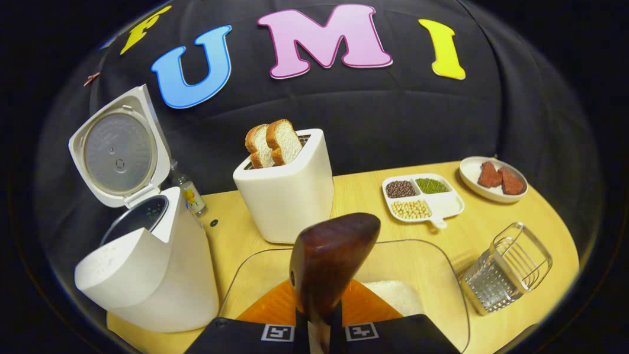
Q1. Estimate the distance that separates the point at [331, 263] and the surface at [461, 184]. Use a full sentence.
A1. Measured point to point, the point at [331, 263] and the surface at [461, 184] are 46.0 cm apart.

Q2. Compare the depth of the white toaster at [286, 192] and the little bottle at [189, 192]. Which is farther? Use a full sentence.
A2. Of the white toaster at [286, 192] and the little bottle at [189, 192], the camera is farther from the little bottle.

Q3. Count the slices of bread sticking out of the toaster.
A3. Two slices

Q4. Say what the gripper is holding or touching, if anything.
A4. It appears to be holding a dark brown, glossy object that looks like wood.

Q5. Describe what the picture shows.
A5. A gripper's view of a light wooden table with a white toaster holding bread, an open white rice cooker, a small bottle, a divided dish of beans, a plate of reddish-brown pieces and a metal basket, in front of a dark cloth with colorful letters.

